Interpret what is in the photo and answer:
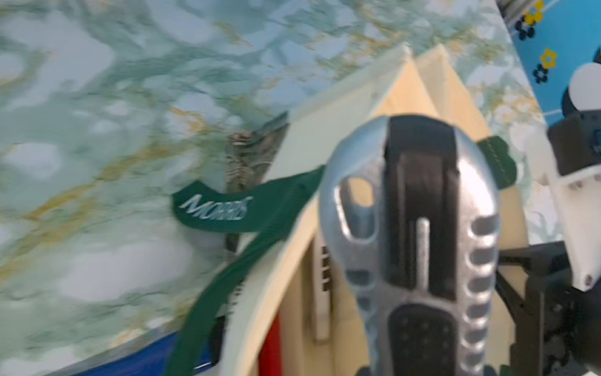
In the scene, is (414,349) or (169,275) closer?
(414,349)

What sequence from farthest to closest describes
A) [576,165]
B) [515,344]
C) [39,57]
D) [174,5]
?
[174,5] > [39,57] > [515,344] > [576,165]

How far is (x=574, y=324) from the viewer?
20.5cm

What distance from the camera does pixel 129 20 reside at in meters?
0.43

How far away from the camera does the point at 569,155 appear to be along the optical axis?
8.04 inches

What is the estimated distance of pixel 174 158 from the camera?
41.2cm

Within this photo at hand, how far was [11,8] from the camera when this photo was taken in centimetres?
41.0

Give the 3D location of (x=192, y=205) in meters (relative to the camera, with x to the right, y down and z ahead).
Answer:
(-0.082, 0.012, 0.380)

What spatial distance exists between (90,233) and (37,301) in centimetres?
5.2

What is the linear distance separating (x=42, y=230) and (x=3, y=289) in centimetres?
4.2

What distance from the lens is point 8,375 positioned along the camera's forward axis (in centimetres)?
35.1

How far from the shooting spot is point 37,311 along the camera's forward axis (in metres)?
0.36

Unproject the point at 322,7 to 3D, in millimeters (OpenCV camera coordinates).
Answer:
(30, -209, 502)

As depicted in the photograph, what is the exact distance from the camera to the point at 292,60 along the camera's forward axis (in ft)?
1.55

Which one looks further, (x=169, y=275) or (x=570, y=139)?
(x=169, y=275)

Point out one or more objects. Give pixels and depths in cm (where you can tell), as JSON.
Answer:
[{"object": "bench", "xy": [6, 130], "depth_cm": 38.6}, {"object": "open pouch", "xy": [421, 93]}, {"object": "silver knife", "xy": [414, 256], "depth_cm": 6.3}]

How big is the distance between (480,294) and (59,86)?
0.42 m
